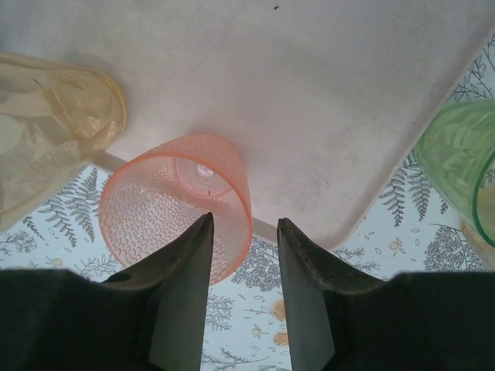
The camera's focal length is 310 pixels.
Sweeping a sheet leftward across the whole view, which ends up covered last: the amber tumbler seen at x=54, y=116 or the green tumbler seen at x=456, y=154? the amber tumbler
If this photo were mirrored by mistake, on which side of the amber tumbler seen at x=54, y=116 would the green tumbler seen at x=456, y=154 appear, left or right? left
